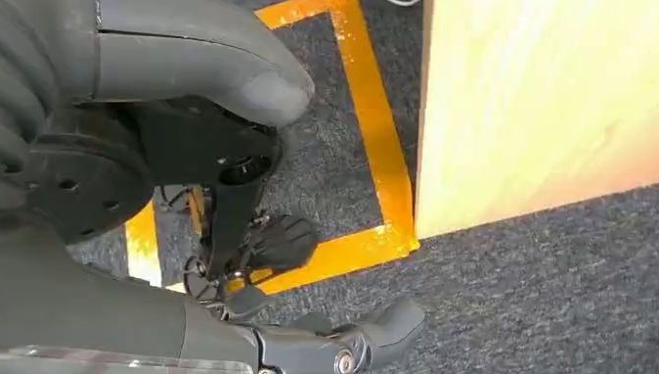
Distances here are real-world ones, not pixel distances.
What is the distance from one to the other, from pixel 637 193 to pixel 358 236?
1.572 ft

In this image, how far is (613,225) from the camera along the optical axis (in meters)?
0.718

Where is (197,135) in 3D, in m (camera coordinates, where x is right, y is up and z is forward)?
(-0.099, 0.038, 0.316)

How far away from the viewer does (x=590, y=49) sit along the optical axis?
29.6 cm

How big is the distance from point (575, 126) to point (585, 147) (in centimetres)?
8.0

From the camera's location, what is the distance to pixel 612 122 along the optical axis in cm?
43.1

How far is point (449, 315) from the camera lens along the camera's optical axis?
2.362 feet

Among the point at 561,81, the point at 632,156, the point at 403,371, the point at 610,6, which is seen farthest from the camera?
the point at 403,371

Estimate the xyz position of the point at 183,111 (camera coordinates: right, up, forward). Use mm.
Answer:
(-100, 52, 287)

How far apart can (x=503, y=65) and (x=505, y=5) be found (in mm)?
62

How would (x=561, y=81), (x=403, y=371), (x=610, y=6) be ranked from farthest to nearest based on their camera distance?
(x=403, y=371)
(x=561, y=81)
(x=610, y=6)

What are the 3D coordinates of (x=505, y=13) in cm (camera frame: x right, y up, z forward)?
(9.8, 9.7, 24.3)

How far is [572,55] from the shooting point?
29.8 centimetres

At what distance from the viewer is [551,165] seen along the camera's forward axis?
0.524 m

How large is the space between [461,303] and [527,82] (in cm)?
49.4

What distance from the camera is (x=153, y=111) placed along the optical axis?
274mm

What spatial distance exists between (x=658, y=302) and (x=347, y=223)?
51.4 cm

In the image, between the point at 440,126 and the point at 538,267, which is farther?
the point at 538,267

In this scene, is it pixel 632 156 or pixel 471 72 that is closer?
pixel 471 72

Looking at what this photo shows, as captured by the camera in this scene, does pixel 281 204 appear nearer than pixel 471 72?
No

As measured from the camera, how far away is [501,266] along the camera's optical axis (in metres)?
0.728

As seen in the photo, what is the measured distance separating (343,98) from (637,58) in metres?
0.609

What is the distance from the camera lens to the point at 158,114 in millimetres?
278
